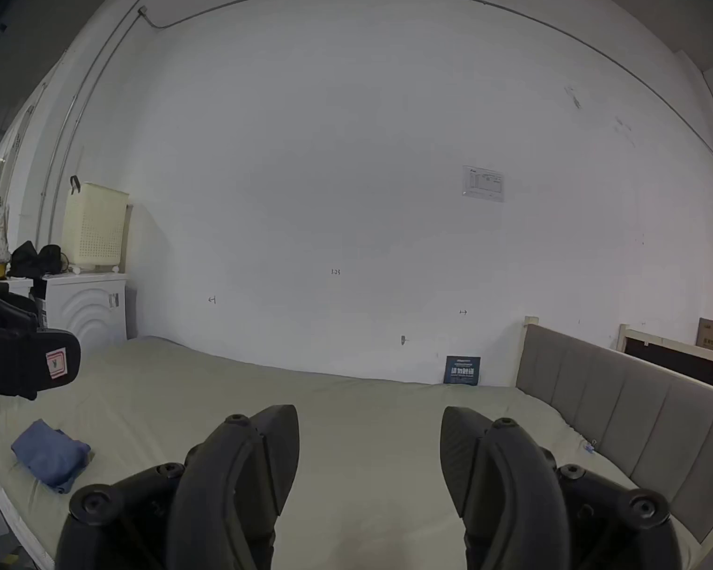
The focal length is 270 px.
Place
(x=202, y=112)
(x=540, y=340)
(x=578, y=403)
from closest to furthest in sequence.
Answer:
(x=578, y=403)
(x=540, y=340)
(x=202, y=112)

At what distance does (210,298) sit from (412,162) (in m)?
1.214

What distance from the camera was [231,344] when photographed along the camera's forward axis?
1244mm

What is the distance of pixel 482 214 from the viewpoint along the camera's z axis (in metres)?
1.149

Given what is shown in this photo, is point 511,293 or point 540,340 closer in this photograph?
point 540,340

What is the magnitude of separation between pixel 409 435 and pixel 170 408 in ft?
2.381

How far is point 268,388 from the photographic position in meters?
0.924

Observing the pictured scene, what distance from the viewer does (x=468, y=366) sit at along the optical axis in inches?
45.86

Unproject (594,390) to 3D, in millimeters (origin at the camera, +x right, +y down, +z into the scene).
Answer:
(715, 315, 541)

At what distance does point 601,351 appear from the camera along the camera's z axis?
1.851 feet

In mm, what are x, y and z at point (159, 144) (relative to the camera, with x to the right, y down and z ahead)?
(-1286, -917, 1270)

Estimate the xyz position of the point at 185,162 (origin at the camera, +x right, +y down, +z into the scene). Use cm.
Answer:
(-100.9, -72.3, 125.7)

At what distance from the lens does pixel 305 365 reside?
1217 mm

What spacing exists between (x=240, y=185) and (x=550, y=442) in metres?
1.657

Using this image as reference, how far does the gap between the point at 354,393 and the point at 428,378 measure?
1.339 feet

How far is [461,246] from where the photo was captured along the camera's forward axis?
1.162 meters

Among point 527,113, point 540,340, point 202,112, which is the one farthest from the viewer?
point 202,112

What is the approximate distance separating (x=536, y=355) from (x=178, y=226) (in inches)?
74.95

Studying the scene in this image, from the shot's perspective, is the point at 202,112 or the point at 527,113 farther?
the point at 202,112

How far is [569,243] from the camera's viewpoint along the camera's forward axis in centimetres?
110.8

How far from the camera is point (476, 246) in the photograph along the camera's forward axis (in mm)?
1156

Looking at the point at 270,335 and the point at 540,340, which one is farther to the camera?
the point at 270,335

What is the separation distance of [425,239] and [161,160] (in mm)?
1656
